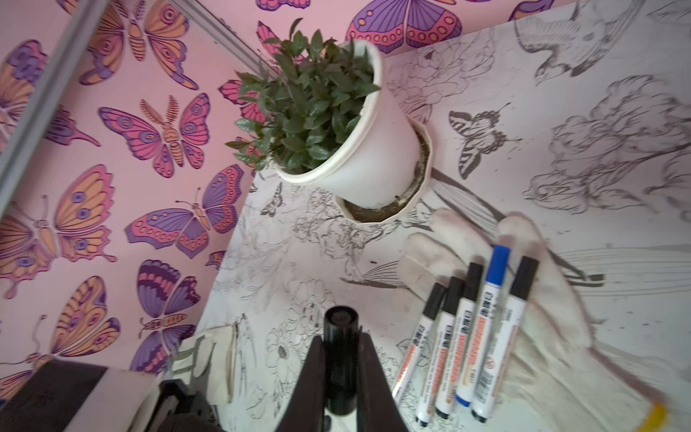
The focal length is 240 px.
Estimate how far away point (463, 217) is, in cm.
27.5
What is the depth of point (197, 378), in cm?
52.6
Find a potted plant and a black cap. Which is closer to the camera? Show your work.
Potted plant: at (337, 135), depth ≈ 24.7 cm
Black cap: at (526, 270), depth ≈ 20.7 cm
Depths: 20.7 < 24.7
Answer: black cap
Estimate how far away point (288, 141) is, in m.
0.229
